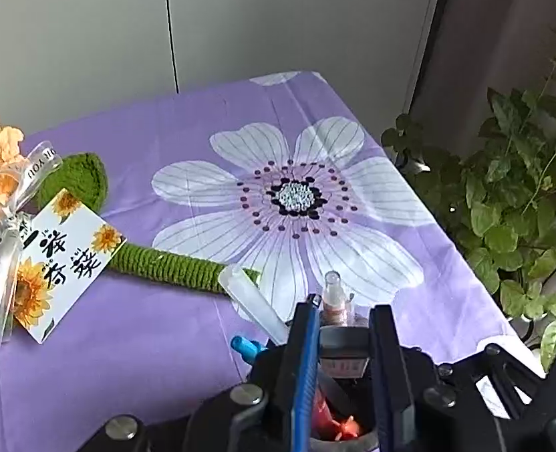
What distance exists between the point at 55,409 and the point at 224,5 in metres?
0.609

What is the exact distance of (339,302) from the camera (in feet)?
0.522

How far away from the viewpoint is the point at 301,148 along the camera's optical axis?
41.3cm

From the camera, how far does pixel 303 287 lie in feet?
1.032

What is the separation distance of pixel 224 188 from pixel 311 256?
0.106 metres

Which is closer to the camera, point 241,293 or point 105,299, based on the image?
point 241,293

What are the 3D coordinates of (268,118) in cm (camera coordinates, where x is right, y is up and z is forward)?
(-1.3, 12.0, 44.9)

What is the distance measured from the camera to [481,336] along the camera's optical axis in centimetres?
28.0

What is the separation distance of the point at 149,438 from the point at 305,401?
0.034 metres

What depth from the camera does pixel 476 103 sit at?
0.777 meters

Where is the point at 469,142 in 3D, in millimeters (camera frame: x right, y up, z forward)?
(426, 190, 838)

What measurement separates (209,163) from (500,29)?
2.076 feet

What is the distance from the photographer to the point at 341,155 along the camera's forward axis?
0.409 m

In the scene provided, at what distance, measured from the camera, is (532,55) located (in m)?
0.593

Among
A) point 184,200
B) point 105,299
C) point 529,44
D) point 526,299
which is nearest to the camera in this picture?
point 105,299

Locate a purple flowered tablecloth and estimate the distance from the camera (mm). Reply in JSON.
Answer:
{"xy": [160, 366], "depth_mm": 272}

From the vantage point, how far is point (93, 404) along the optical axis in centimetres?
25.1

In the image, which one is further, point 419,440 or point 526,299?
point 526,299
